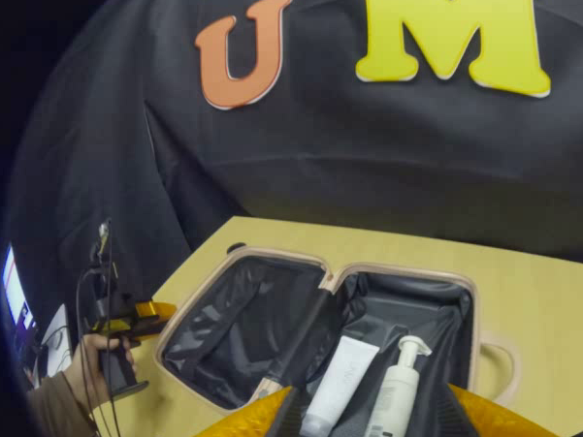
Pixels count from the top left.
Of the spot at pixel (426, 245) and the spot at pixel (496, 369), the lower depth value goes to the spot at pixel (496, 369).
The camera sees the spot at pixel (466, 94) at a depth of 50.1cm.
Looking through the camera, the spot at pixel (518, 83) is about 42.4cm away.
